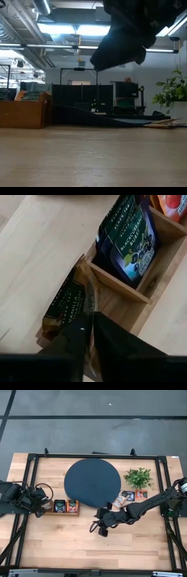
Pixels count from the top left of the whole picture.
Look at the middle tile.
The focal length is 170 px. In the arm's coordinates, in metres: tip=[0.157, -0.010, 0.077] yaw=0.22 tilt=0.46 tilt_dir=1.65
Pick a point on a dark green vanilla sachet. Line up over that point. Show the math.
Dark green vanilla sachet: at (66, 305)
Spot straight below the gripper: (71, 314)
Error right in the image ≈ -0.011 m
Error up in the image ≈ 0.010 m
Image right, in the arm's axes = (cos(yaw), sin(yaw)) = (cos(0.22), sin(0.22)) = (0.976, 0.218)
Image up, in the arm's axes = (-sin(yaw), cos(yaw)) = (-0.218, 0.976)
Move = error right × image right + error up × image up = -0.011 × (0.976, 0.218) + 0.010 × (-0.218, 0.976) = (-0.013, 0.007) m
Goal = tip + move = (0.157, -0.010) + (-0.013, 0.007) = (0.144, -0.003) m
Length of the move = √((-0.013)² + 0.007²) = 0.015 m
Lined up to begin with (within 0.02 m)? 0.015 < 0.02, so yes
